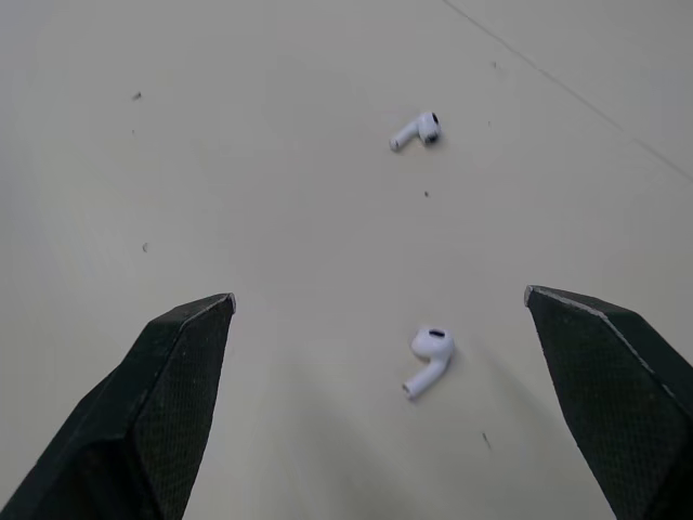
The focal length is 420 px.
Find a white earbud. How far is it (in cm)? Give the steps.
Location: (434, 343)
Edge pixels: (423, 390), (436, 329)
Apparent size = √((436 − 423)² + (390 − 329)²) = 62 px
Real size ≈ 2.5 cm
Depth = focal length × real size ÷ apparent size = 420 × 2.5 ÷ 62 = 16.9 cm
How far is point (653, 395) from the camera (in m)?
0.062
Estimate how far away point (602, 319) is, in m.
0.075
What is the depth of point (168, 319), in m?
0.078
